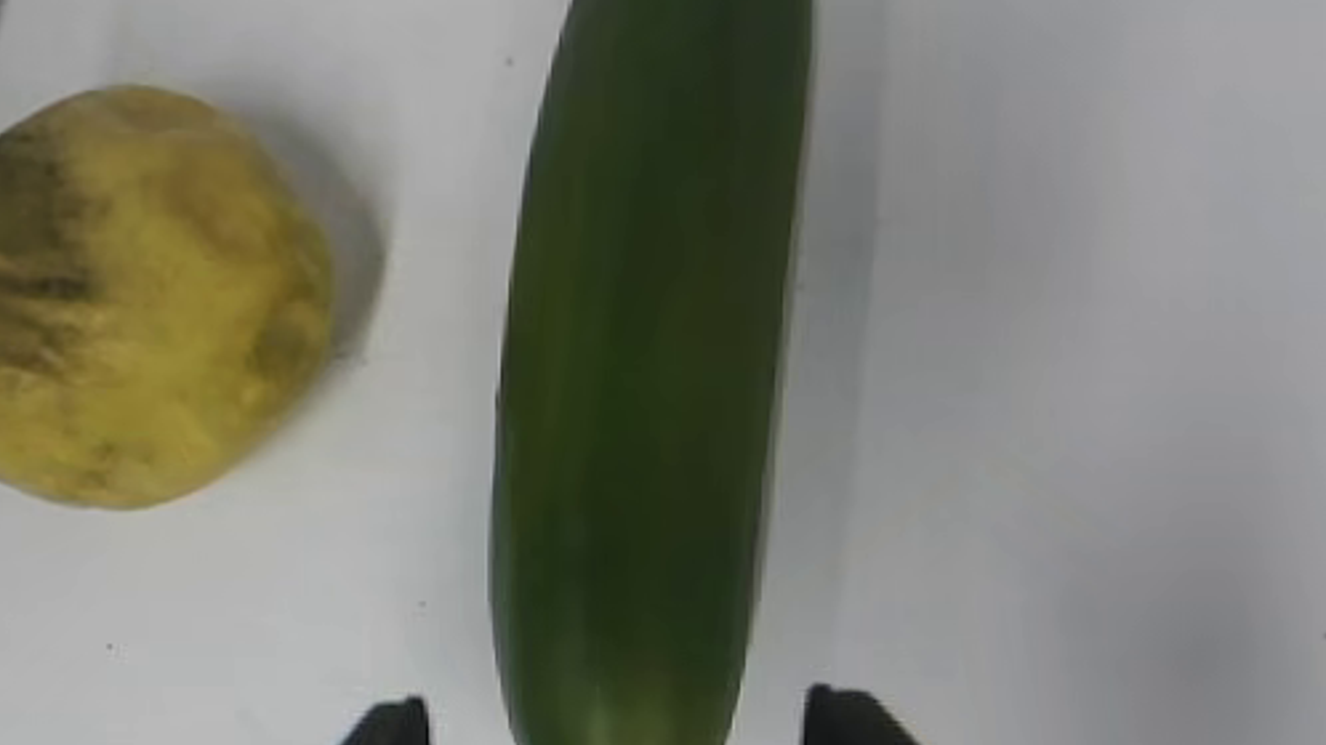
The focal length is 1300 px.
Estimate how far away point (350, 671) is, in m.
0.247
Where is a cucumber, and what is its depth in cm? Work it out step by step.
Position in the image: (643, 360)
Edges: (501, 351), (782, 382)
Size in the image = √((782 − 501)² + (382 − 351)²) = 283 px
Actual size ≈ 4.8 cm
Distance = focal length × actual size ÷ size in the image = 1300 × 4.8 ÷ 283 = 22.0 cm
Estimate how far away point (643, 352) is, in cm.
20.7
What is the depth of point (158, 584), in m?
0.253
